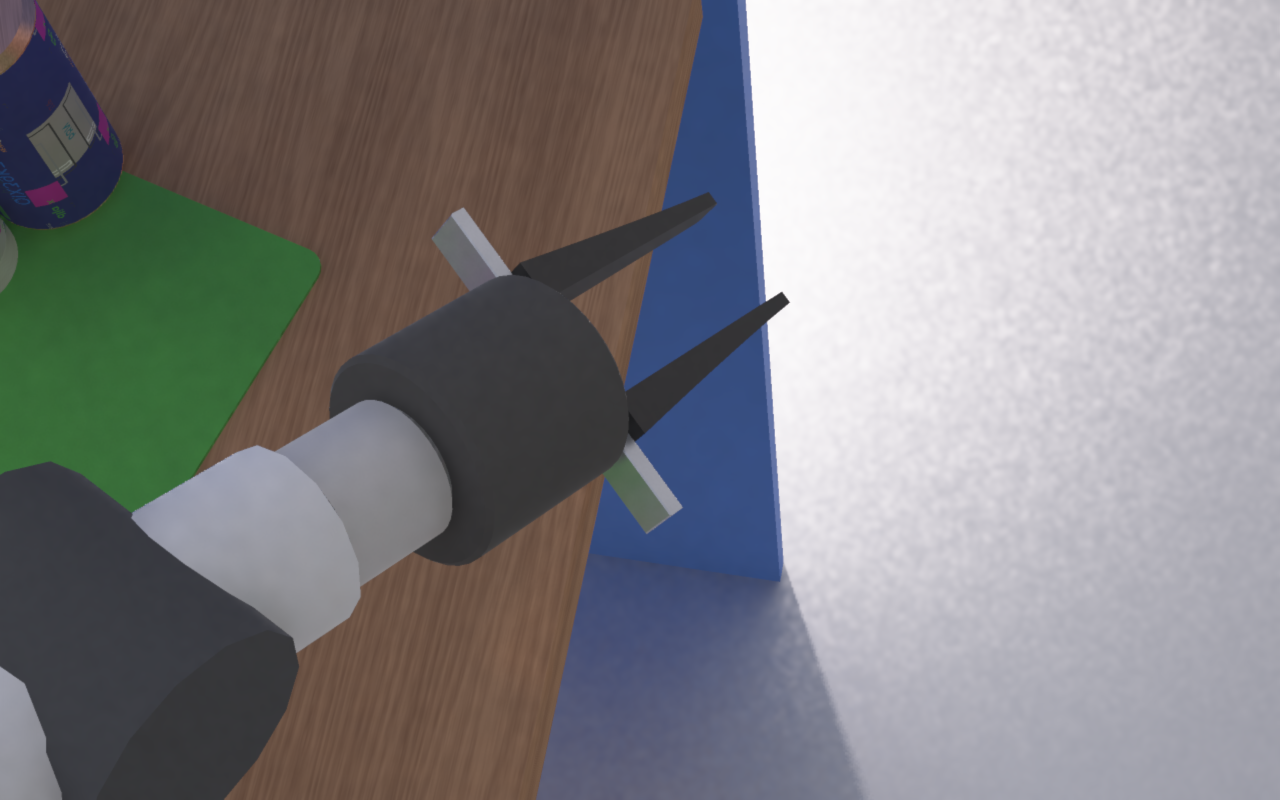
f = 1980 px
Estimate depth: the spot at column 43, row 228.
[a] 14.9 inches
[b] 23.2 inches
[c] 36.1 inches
c
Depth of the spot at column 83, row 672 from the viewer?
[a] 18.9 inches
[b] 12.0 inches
a
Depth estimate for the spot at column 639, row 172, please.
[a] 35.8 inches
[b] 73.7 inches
a
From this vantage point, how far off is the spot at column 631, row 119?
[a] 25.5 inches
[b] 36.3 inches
b
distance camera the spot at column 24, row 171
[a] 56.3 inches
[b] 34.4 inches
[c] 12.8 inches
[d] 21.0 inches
b
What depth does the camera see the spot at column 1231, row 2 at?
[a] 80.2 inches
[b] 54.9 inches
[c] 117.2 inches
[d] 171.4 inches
a
